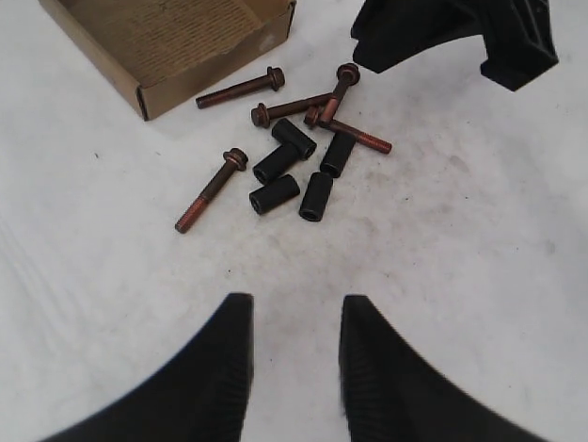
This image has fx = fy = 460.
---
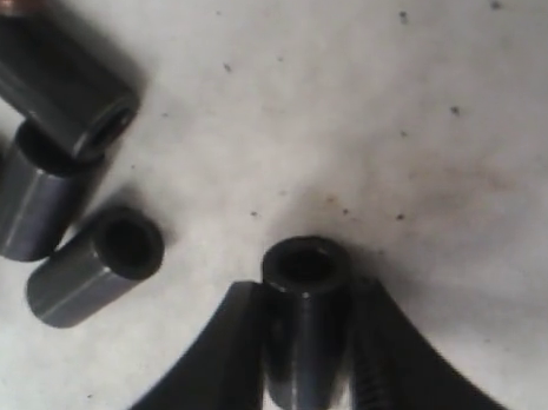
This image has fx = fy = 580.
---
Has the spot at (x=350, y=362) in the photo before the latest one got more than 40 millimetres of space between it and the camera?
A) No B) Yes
B

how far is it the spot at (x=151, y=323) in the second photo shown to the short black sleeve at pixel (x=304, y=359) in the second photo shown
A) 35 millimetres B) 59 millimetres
B

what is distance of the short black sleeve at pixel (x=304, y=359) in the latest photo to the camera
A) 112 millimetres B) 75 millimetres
A

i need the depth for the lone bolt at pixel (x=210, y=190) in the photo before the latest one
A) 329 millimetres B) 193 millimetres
A

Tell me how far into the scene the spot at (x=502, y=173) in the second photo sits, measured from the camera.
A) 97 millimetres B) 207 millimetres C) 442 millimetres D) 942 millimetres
A

